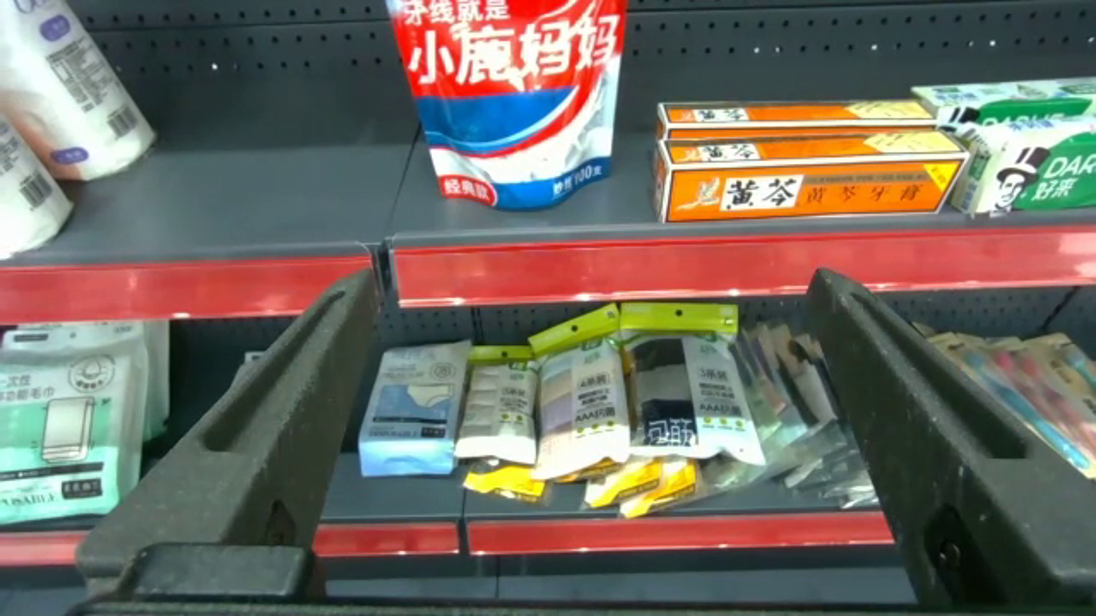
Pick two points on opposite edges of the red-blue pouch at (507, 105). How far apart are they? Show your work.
Physical size ≈ 13.1 cm
Endpoints: (416, 105), (615, 105)
Size in the image = 615 − 416 = 199 px
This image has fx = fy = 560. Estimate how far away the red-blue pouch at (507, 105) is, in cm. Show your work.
Depth = focal length × physical size / size in the image = 560 × 13.1 / 199 = 36.9 cm
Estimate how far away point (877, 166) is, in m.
0.354
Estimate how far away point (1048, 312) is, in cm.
84.2
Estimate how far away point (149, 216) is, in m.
0.403
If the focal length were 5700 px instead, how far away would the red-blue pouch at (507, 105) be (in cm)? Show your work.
Depth = focal length × physical size / size in the image = 5700 × 13.1 / 199 = 375.2 cm
